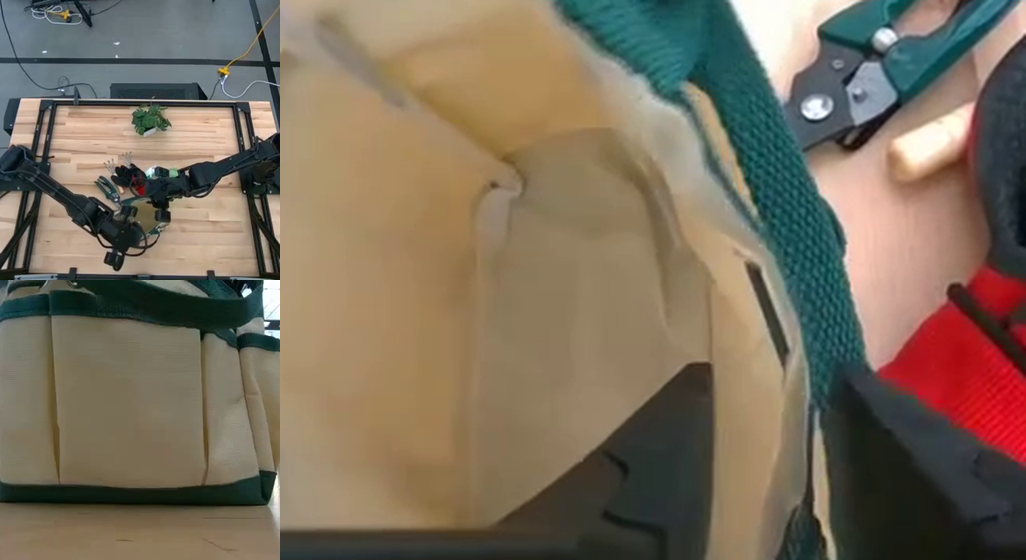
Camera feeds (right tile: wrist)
> from the fingertips, is the pruning shears at <928, 52> under 100 millimetres away
no
